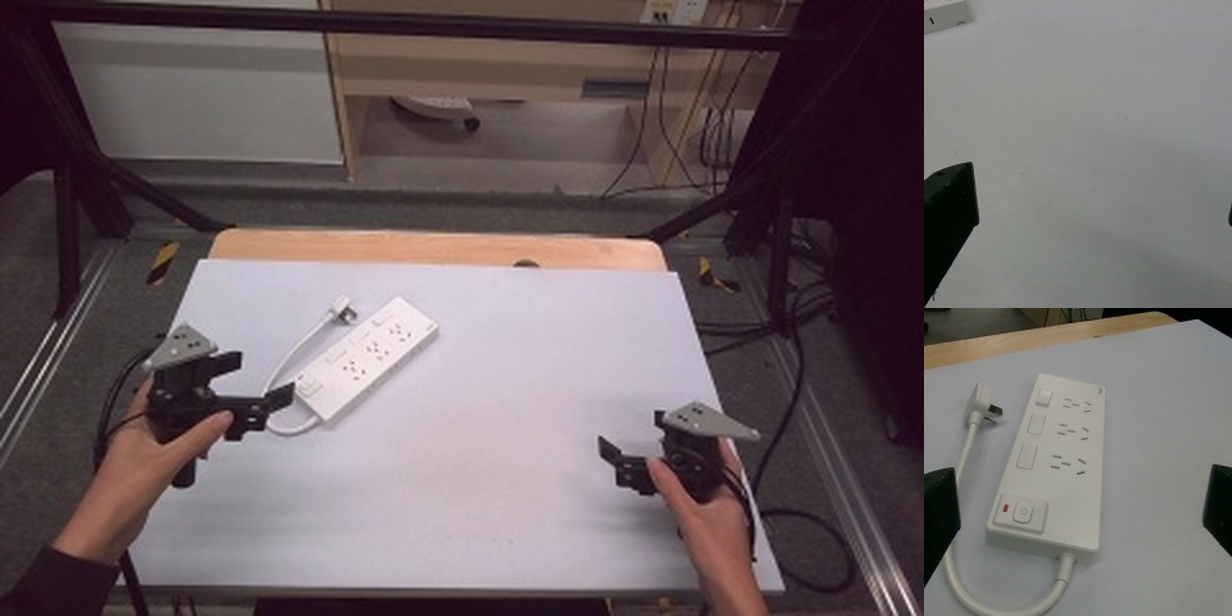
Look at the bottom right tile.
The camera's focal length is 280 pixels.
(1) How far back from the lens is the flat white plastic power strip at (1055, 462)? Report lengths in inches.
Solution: 9.9 inches
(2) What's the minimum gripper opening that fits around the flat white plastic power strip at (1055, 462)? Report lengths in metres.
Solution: 0.084 metres
